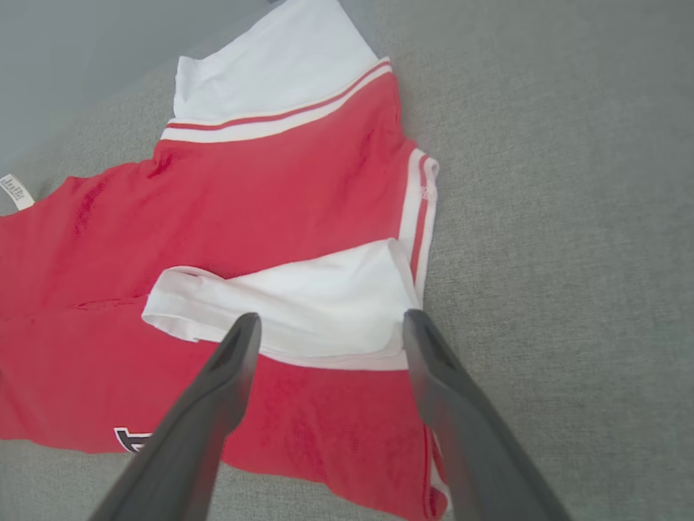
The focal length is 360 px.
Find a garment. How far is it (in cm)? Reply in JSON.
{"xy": [332, 301], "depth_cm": 16.9}
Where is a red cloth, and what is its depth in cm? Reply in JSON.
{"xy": [232, 208], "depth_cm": 21.8}
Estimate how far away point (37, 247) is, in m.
0.303
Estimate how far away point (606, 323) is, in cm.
14.1
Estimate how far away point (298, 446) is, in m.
0.167
